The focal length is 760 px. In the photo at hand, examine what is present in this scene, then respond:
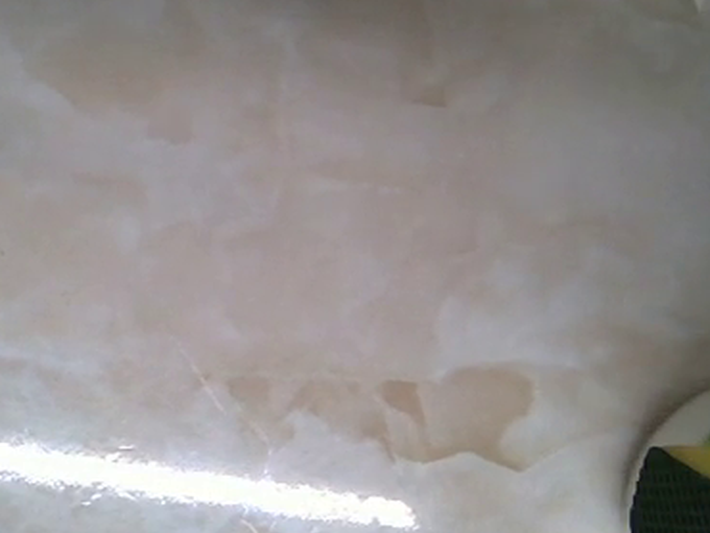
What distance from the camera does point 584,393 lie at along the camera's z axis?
0.655 feet

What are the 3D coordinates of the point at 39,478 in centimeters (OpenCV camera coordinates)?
(-6.9, 4.7, 16.1)

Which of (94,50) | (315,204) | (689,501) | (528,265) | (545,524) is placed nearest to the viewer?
(689,501)

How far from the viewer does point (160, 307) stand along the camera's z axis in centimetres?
15.9

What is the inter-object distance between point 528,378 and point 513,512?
3.7 cm

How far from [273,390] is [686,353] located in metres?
0.11

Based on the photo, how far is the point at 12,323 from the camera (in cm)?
15.0

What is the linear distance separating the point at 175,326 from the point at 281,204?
35 millimetres

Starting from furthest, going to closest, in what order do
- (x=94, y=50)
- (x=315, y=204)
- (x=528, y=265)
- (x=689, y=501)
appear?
(x=528, y=265) → (x=315, y=204) → (x=94, y=50) → (x=689, y=501)

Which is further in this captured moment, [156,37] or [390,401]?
[390,401]

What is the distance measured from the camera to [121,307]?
157mm

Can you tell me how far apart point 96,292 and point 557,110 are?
0.11 m

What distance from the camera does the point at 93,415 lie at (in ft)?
0.53

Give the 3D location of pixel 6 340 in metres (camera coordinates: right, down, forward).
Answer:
(-0.072, 0.016, 0.151)

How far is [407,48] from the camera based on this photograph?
160 mm

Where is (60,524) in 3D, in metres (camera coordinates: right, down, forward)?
(-0.066, 0.058, 0.166)

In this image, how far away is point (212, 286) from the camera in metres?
0.16

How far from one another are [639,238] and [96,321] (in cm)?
12.9

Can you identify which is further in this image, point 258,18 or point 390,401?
point 390,401

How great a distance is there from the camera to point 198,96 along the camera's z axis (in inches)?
5.88

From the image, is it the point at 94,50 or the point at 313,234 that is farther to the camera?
the point at 313,234

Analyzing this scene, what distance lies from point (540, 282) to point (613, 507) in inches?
2.70

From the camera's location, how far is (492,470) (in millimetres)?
197
